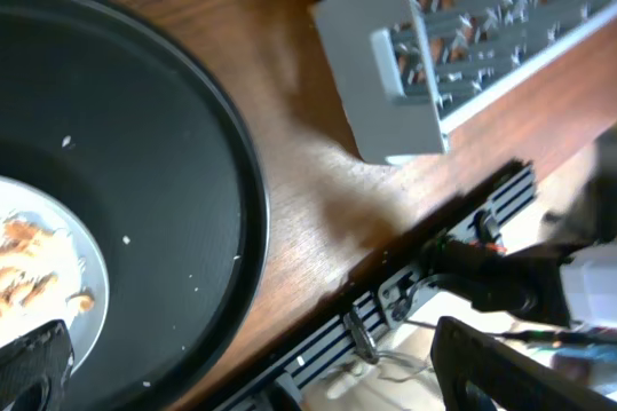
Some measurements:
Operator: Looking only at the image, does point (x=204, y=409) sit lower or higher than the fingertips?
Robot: Lower.
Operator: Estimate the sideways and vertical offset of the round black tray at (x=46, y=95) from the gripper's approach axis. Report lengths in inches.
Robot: Left 5.8 in, up 1.1 in.
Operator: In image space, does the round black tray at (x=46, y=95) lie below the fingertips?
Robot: No.
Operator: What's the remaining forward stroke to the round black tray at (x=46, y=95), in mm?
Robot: About 200 mm.
